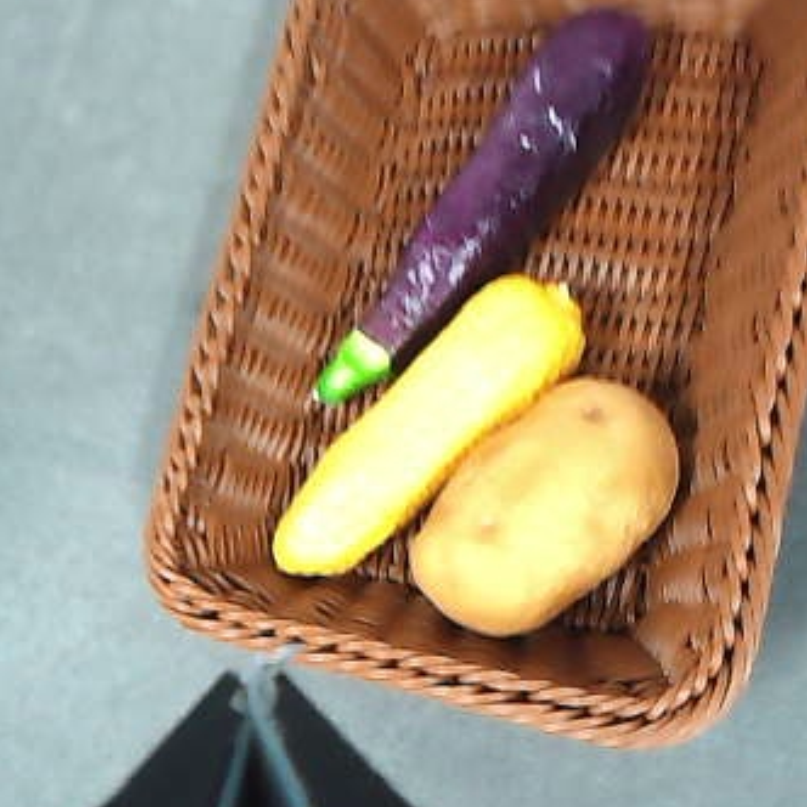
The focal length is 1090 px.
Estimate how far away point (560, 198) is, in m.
0.39
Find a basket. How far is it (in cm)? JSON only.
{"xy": [224, 426], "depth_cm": 38.4}
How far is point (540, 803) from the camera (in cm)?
37.6
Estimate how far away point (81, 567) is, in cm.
44.9
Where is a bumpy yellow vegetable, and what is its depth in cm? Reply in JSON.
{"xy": [431, 421], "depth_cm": 36.1}
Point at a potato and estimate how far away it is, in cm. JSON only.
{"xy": [545, 506], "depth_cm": 32.8}
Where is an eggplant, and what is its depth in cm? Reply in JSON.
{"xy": [511, 166], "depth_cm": 37.6}
